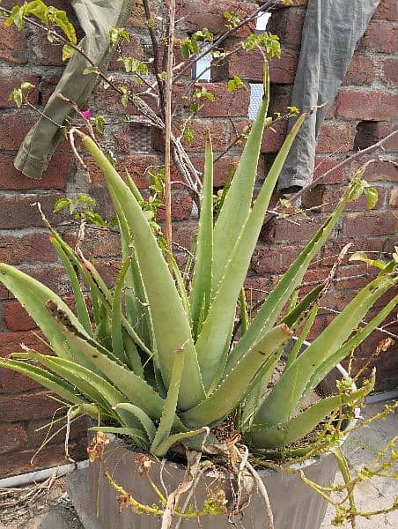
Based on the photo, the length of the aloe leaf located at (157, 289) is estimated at 0.5 m.
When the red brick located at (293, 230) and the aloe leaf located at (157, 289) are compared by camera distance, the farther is the red brick.
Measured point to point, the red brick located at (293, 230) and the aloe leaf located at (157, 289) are 1.1 m apart.
